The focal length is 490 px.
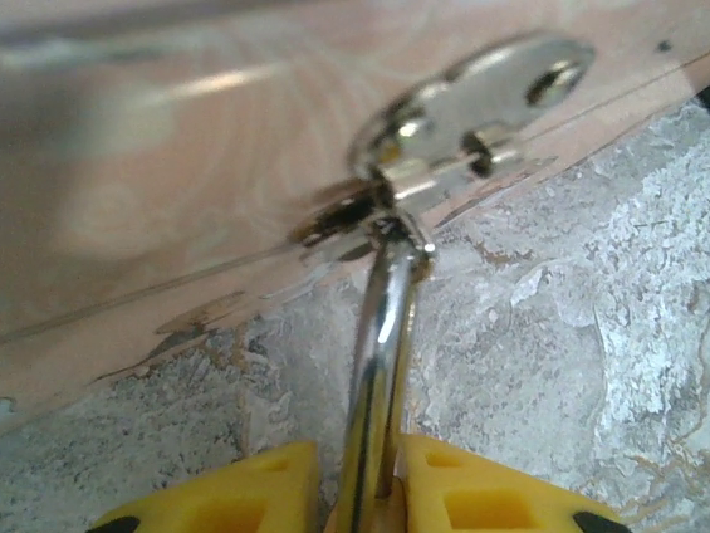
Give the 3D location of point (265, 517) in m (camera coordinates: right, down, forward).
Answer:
(-0.012, 0.033, 0.063)

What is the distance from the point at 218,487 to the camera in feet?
0.231

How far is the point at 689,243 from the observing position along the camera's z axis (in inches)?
6.04

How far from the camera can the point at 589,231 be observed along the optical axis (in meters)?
0.142

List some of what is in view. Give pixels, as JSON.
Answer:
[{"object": "padlock", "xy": [381, 341]}]

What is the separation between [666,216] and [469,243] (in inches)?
2.88

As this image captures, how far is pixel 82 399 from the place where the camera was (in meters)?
0.088

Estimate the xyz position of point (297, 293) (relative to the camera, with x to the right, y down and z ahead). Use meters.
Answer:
(-0.012, 0.006, 0.103)

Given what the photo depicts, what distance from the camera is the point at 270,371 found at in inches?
3.99

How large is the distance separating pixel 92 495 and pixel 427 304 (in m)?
0.079

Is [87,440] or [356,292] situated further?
[356,292]

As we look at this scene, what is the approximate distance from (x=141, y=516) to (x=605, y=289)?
0.410ft

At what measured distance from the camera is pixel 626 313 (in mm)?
136

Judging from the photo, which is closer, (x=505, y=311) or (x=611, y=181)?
(x=505, y=311)

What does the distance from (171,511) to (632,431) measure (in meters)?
0.113

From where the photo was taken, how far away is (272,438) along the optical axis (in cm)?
9.7

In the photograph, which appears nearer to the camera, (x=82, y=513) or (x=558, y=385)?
(x=82, y=513)

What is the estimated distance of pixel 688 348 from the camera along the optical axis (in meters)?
0.139
